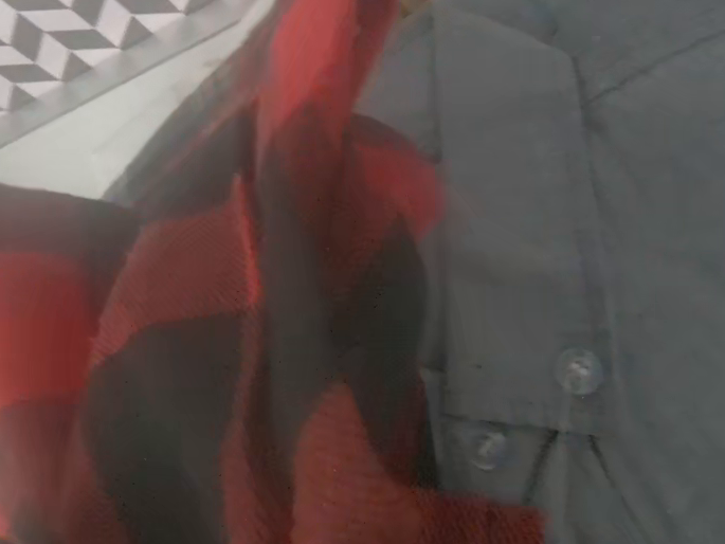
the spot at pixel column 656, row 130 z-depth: 21.1cm
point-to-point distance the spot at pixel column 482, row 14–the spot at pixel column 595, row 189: 5.9cm
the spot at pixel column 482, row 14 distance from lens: 22.1cm
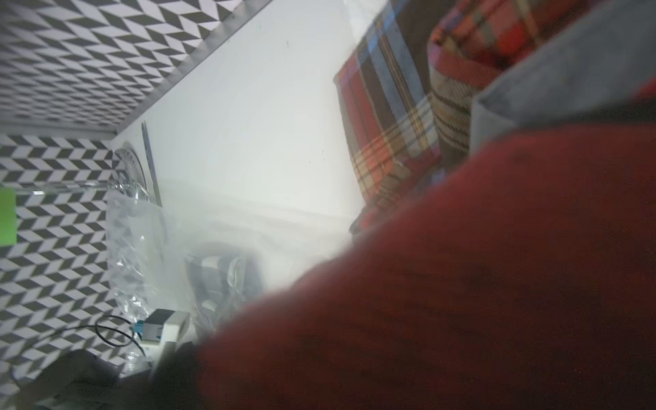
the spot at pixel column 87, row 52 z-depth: 29.0cm
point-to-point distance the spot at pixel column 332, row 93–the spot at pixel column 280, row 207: 12.4cm
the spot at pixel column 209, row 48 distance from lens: 29.6cm
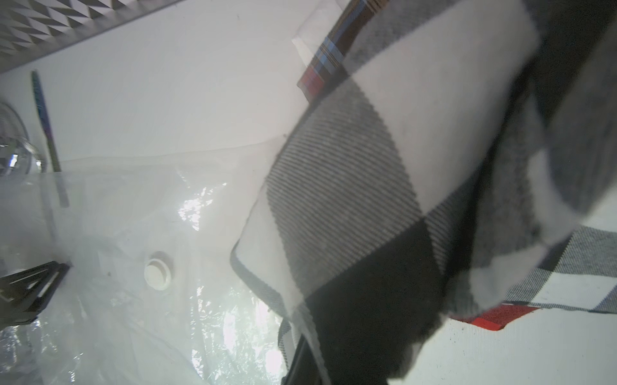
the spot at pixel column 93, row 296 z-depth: 42.0cm
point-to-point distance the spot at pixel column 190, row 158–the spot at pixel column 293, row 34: 22.5cm
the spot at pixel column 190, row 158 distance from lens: 33.7cm
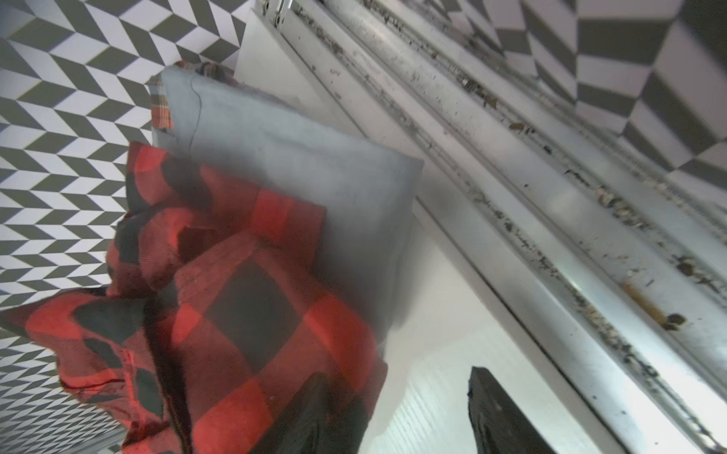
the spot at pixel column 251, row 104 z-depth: 15.7cm
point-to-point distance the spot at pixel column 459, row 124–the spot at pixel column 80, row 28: 33.3cm
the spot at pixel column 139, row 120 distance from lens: 29.3cm
